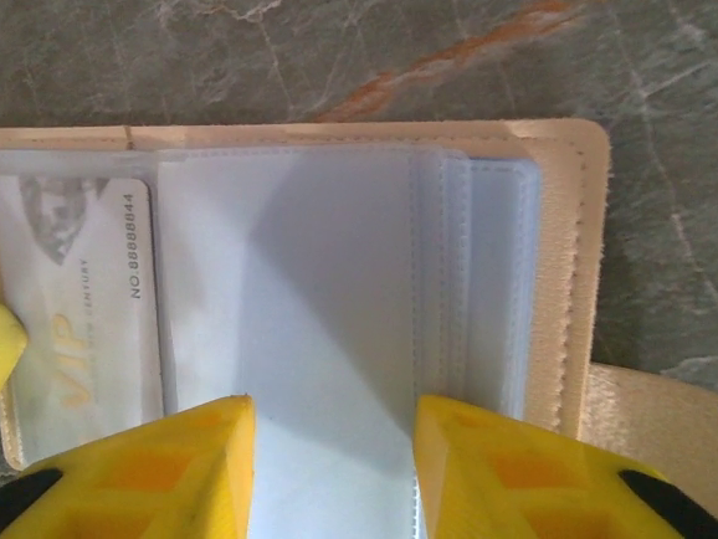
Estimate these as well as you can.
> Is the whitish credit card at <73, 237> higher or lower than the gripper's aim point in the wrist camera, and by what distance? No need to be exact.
0.02 m up.
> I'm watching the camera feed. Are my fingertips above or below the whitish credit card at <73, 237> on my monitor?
Below.
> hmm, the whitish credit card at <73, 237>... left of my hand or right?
Left.
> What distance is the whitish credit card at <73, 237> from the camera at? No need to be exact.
0.12 m.
